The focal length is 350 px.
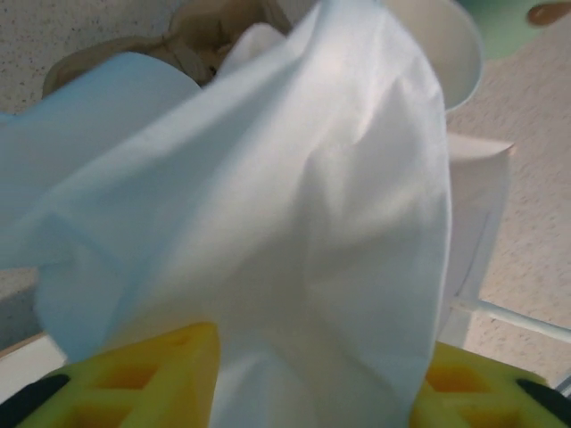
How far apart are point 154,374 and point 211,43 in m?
0.330

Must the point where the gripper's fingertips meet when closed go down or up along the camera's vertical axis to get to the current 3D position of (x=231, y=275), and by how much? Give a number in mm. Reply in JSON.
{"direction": "up", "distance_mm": 19}

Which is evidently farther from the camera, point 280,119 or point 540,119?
point 540,119

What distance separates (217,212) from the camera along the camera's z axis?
0.085 meters

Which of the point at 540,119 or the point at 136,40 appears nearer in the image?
the point at 136,40

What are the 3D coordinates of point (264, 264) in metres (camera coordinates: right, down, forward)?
(-0.005, 0.013, 0.089)

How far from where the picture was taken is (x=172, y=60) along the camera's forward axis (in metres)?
0.287

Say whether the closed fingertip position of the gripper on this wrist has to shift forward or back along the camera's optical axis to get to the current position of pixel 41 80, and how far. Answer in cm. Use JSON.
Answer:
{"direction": "forward", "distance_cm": 26.8}

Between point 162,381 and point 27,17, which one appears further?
point 27,17

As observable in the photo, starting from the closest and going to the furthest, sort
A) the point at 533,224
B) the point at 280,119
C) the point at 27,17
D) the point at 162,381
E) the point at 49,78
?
1. the point at 162,381
2. the point at 280,119
3. the point at 49,78
4. the point at 27,17
5. the point at 533,224

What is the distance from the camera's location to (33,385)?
6.1 cm

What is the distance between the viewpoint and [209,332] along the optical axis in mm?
83

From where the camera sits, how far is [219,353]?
9.1 centimetres

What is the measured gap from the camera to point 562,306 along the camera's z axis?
0.411 m

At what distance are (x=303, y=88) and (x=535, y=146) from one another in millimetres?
467

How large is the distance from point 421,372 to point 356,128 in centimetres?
5.7

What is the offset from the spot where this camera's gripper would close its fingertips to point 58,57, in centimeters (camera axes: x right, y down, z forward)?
(-24.3, -20.1, 27.3)

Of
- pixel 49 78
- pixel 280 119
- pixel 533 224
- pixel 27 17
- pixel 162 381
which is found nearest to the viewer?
pixel 162 381

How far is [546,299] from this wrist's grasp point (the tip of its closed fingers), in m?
0.448

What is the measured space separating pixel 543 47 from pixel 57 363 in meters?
0.668

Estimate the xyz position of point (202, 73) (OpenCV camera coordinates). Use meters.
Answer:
(-0.070, -0.118, 0.292)

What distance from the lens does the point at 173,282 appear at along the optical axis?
0.086 m

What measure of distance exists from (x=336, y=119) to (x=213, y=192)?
0.118 feet

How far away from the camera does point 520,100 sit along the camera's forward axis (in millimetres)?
436

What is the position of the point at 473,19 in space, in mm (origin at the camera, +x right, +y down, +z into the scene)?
(219, -227, 401)

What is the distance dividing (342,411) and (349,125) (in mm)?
65

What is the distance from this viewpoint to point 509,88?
0.436 meters
